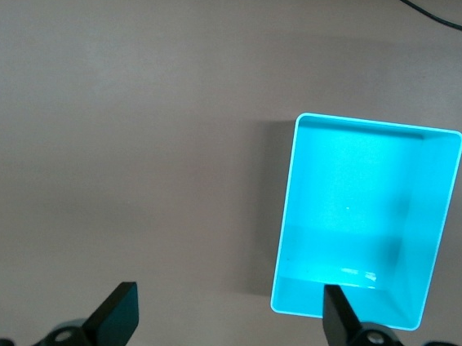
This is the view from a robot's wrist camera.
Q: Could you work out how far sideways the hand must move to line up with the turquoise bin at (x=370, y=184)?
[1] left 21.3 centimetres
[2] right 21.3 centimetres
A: [2]
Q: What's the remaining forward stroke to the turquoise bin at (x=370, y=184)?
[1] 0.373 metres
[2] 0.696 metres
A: [1]
